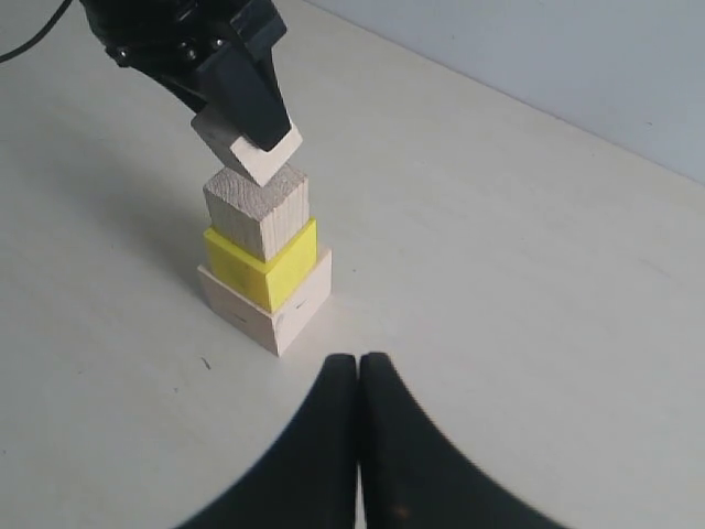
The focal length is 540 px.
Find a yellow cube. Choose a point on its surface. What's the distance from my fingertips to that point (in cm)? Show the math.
Where the fingertips would meet: at (357, 395), depth ≈ 12.0 cm
Yellow cube: at (270, 281), depth ≈ 38.6 cm
Ahead = object depth - fingertip depth = 38.6 - 12.0 = 26.6 cm
Right of the fingertips ≈ -5.9 cm
Down from the fingertips ≈ -0.6 cm
Total distance = √(ahead² + right² + down²) = √(26.6² + (-5.9)² + (-0.6)²) = 27.3 cm
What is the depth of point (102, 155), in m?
0.619
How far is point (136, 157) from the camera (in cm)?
61.9
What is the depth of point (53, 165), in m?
0.608
